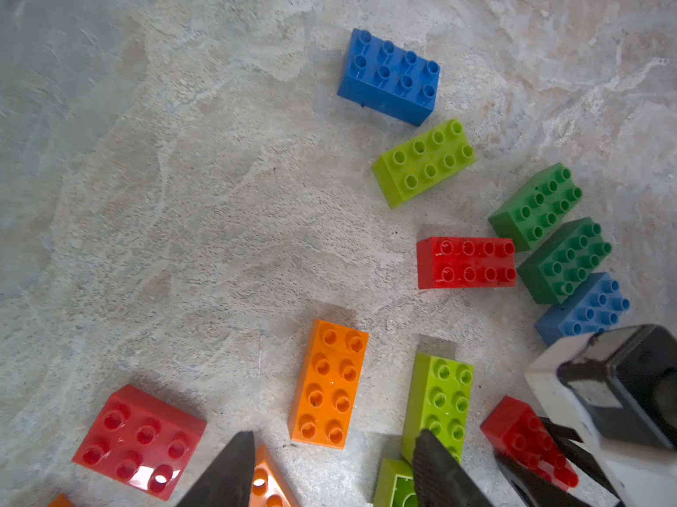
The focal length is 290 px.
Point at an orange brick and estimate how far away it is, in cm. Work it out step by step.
Location: (328, 384)
Edges: (299, 378), (356, 391)
Size in the image = √((356 - 299)² + (391 - 378)²) = 58 px
Real size ≈ 3.3 cm
Distance from the camera = focal length · real size / size in the image = 290 · 3.3 / 58 = 16.5 cm
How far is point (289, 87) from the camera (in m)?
0.189
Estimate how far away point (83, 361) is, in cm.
15.1
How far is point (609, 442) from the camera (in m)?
0.133
